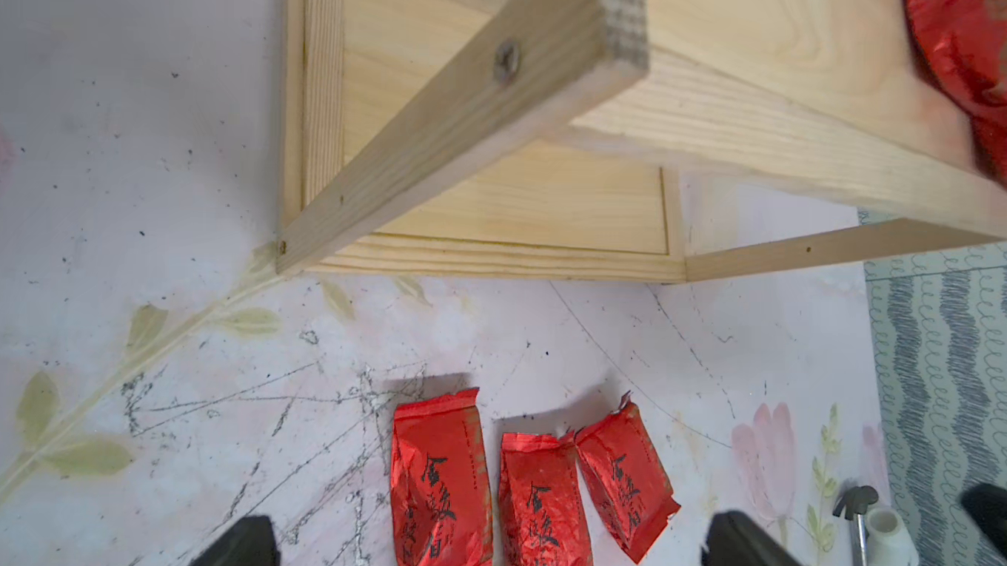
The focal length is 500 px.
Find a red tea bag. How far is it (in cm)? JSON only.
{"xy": [438, 452], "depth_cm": 27.0}
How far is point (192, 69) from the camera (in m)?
0.246
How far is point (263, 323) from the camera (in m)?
0.248
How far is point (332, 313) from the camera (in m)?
0.267
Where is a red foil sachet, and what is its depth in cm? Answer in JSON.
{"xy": [542, 510], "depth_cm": 29.0}
